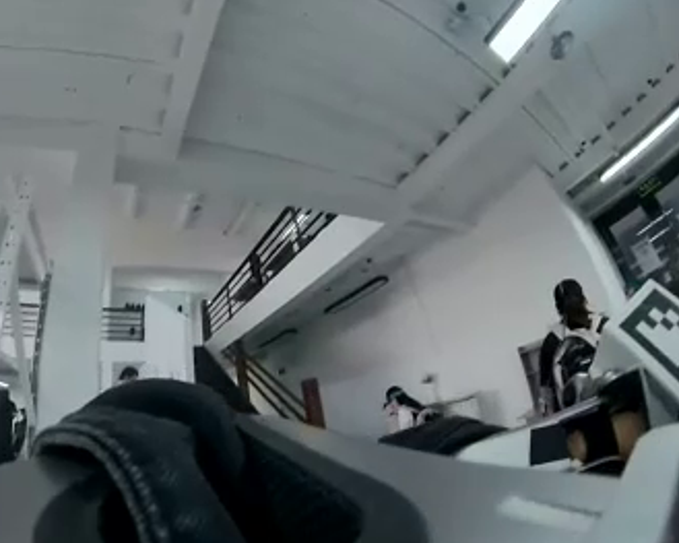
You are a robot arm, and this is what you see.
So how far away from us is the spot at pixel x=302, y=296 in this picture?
165.7 in
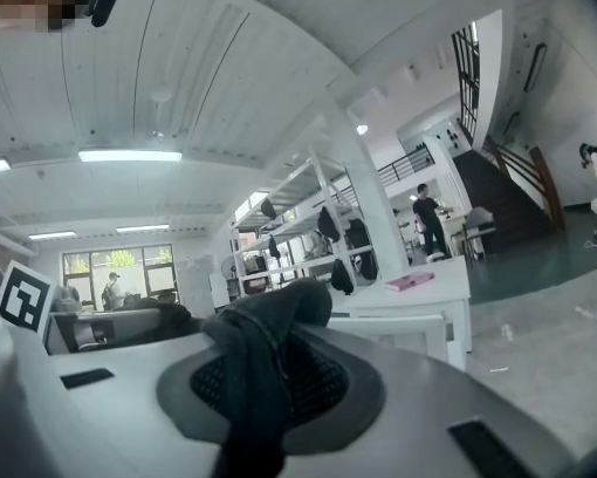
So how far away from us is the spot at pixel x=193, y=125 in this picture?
65.0 in
